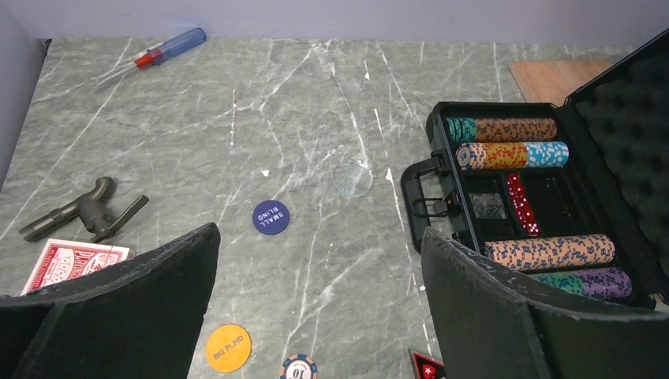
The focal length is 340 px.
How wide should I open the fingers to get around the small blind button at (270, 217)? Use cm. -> 4.8
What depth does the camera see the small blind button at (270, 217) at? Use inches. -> 17.6
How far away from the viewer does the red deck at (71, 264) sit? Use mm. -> 378
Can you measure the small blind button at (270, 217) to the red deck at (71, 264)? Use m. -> 0.228
